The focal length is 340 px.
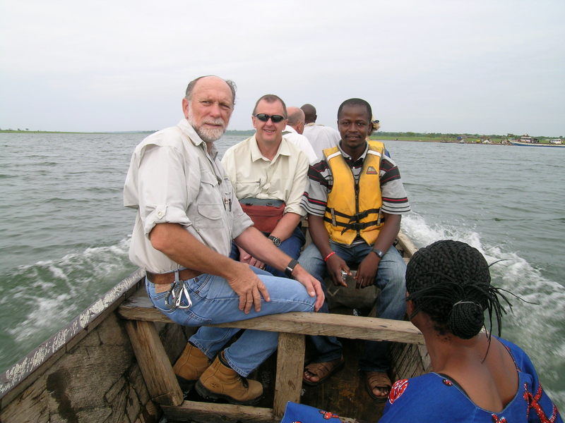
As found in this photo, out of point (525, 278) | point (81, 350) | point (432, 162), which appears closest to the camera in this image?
point (81, 350)

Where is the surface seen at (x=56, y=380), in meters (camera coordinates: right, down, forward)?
(-1.09, 0.81, 1.64)

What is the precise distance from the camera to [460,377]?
1.14 metres

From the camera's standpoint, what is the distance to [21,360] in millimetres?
1500

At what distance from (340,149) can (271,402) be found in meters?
2.15

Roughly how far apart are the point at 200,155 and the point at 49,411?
1.46 metres

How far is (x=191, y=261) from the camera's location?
1.71m

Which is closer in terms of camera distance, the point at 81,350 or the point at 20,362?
the point at 20,362

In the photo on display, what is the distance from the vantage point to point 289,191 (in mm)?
3359

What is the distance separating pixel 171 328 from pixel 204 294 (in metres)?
0.94

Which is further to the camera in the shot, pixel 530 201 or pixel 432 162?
pixel 432 162

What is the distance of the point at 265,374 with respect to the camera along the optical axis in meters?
2.83

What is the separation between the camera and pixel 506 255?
777 centimetres

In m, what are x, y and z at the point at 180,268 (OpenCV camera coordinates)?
(-0.55, 0.31, 1.85)

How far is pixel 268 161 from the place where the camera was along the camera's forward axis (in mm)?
3312

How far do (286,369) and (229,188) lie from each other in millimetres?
1255

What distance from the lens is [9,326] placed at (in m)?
4.70

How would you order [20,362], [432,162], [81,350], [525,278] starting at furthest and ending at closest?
[432,162] > [525,278] > [81,350] > [20,362]

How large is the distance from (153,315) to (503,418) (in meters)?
1.74

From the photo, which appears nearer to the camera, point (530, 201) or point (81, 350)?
point (81, 350)

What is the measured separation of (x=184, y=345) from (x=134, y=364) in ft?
2.10

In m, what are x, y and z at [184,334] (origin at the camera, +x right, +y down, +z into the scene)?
(-0.81, 1.02, 2.82)

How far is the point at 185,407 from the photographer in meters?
2.28
